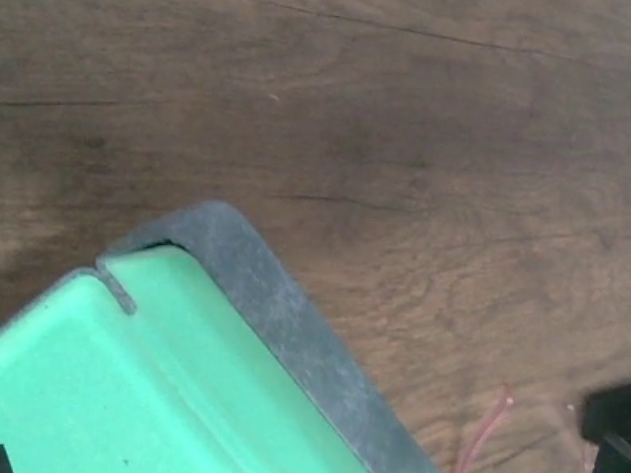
Input: How far back from the lens is point column 388, row 384 (centimeters)?
Output: Around 27.8 cm
Input: Find out if point column 247, row 183 is farther than 20 cm from the camera
Output: Yep
Input: How much farther into the scene does point column 615, row 115 lie than point column 142, row 297 (centimeters)?
Output: Around 29.8 cm
Input: What is the distance between point column 247, row 183 and point column 407, row 346, measured point to point (centimeters)?
Output: Around 10.8 cm
